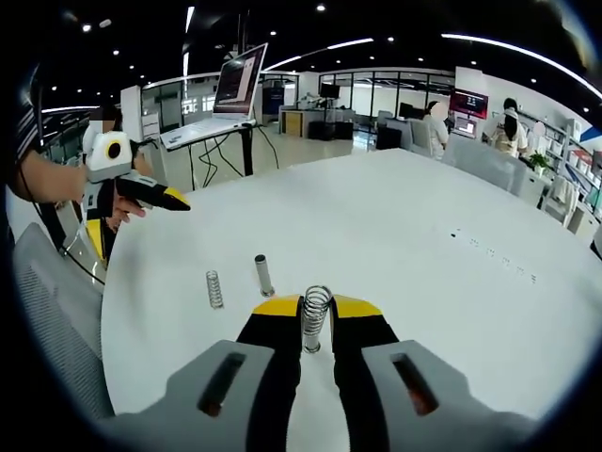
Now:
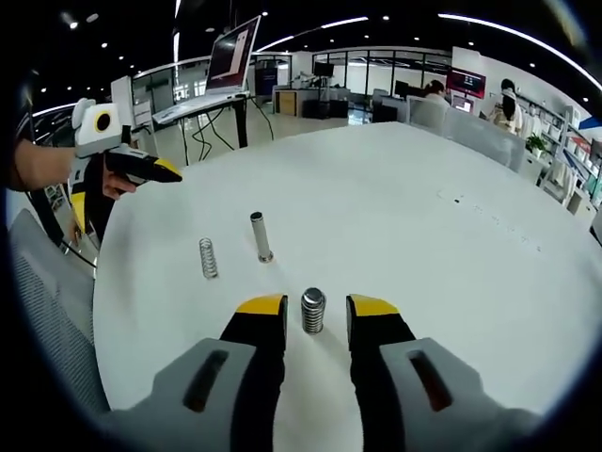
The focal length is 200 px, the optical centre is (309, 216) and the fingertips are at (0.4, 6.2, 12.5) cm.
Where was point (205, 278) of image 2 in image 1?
[211, 307]
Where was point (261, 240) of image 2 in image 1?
[264, 279]
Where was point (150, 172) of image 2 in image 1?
[159, 200]
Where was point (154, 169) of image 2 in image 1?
[164, 197]
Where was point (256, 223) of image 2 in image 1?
[260, 265]
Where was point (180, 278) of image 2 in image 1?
[187, 304]
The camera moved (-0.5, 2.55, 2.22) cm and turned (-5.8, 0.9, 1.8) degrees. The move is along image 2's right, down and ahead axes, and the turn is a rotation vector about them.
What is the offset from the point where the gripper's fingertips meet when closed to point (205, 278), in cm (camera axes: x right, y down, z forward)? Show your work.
In image 1: (211, 307)
Lens distortion: too large to triangulate
Depth by eye: about 18.9 cm
Right of the camera: about -11.4 cm
Down from the camera: about 6.7 cm
From the fingertips = (right, down, depth) - fingertips = (-11.4, 6.7, 18.9) - (0.4, 6.2, 12.5) = (-11.8, 0.5, 6.4) cm
Between the fingers? no
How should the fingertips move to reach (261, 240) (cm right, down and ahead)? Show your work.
In image 1: (264, 279)
Lens distortion: too large to triangulate
Depth by eye: about 20.4 cm
Right of the camera = (x - centre x) * depth / focal length = (261 - 309) * 20.4 / 200 = -4.9 cm
Down from the camera = (y - centre y) * depth / focal length = (240 - 216) * 20.4 / 200 = 2.4 cm
From the fingertips = (right, down, depth) - fingertips = (-4.9, 2.4, 20.4) - (0.4, 6.2, 12.5) = (-5.3, -3.8, 7.9) cm
Between the fingers? no
